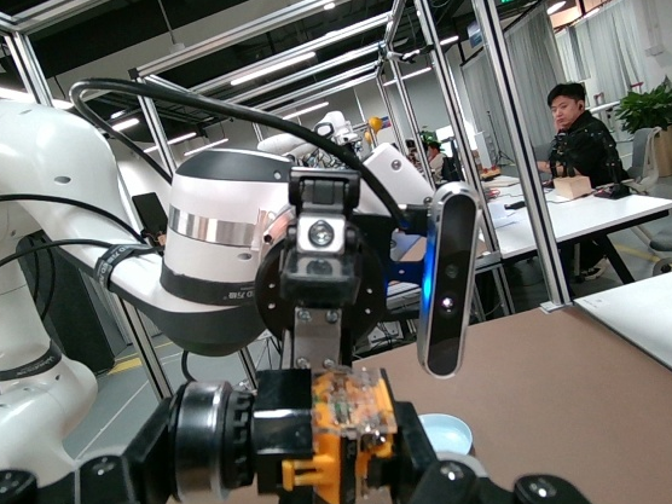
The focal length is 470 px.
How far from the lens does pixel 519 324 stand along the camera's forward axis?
1.244 metres

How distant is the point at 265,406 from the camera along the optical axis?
13.4cm

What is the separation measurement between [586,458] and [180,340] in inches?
26.90

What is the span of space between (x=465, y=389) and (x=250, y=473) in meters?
0.972

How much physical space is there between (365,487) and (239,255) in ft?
0.702

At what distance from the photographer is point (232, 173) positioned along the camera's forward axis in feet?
1.028

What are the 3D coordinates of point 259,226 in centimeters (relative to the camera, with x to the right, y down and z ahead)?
(-5.2, -1.7, 31.4)

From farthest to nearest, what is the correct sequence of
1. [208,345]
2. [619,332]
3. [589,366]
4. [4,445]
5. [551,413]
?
[619,332] > [589,366] > [551,413] > [4,445] > [208,345]

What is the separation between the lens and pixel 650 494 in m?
0.639

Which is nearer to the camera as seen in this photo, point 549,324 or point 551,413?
point 551,413

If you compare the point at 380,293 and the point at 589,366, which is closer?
the point at 380,293

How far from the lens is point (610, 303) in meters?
1.191

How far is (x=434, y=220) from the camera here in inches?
9.81

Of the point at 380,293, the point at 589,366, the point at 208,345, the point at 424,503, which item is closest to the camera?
the point at 424,503

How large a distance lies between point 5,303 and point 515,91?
112.5cm

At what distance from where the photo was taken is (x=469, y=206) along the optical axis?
0.247 metres

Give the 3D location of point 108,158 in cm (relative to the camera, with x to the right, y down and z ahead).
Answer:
(-24.6, -10.1, 49.5)

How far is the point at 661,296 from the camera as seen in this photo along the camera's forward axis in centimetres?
114.9

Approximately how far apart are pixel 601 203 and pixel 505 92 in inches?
53.40

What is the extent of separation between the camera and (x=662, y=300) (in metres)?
1.127

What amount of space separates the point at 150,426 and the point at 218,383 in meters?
0.022

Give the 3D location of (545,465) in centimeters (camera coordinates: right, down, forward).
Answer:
(33.2, 33.9, 74.6)

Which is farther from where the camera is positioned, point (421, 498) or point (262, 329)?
point (262, 329)
